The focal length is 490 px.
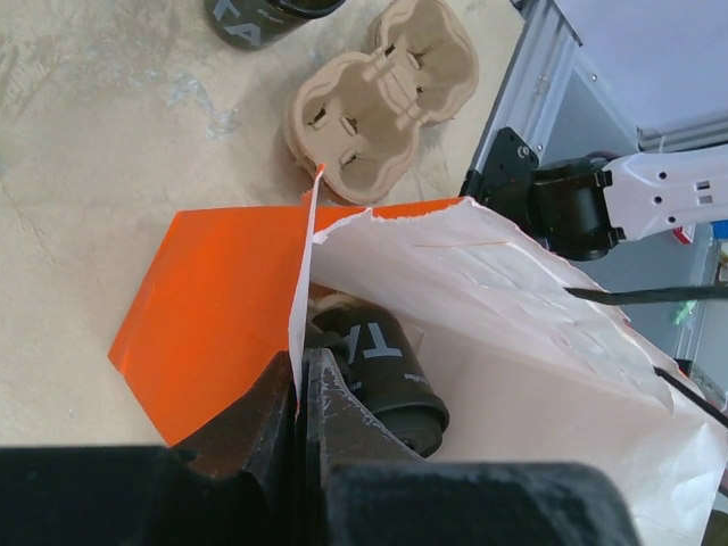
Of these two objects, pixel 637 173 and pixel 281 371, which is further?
pixel 637 173

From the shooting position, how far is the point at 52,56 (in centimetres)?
30.6

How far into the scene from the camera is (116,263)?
0.327m

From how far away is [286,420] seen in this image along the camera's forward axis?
95mm

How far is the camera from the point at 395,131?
417 mm

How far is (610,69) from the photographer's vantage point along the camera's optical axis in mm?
686

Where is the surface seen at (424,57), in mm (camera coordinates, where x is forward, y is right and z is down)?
(467, 57, -203)

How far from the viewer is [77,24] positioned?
12.41 inches

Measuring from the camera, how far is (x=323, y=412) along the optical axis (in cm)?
9.4

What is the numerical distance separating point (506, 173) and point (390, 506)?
0.564m

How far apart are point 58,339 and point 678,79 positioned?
0.761 m

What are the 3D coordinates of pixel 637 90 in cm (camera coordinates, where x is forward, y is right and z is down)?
(69.6, 37.6, -25.1)

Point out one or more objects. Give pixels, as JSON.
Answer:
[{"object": "orange paper bag", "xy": [206, 307]}]

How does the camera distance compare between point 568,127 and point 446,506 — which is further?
point 568,127

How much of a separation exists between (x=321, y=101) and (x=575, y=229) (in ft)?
0.795

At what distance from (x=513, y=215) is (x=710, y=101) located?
0.393 meters

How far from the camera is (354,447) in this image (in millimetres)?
78

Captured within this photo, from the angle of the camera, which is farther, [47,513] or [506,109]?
[506,109]
